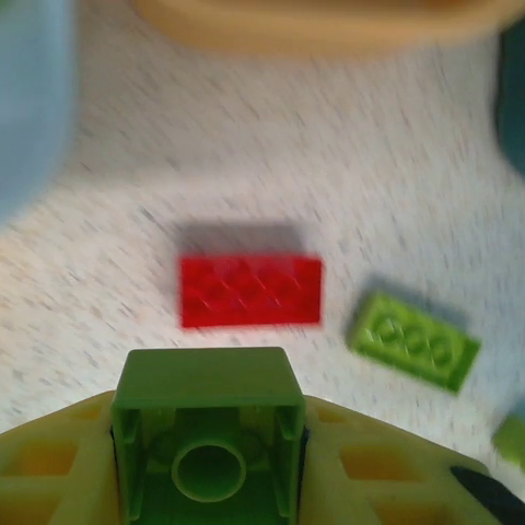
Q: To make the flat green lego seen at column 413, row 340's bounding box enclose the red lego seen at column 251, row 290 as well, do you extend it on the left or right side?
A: left
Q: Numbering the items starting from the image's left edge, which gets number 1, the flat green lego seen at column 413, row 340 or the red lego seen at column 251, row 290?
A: the red lego
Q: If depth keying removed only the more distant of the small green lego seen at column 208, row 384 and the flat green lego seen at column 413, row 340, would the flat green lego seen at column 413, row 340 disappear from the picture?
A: yes
